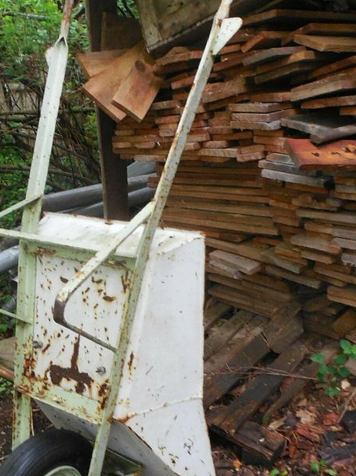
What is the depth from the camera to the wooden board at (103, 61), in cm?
364.5
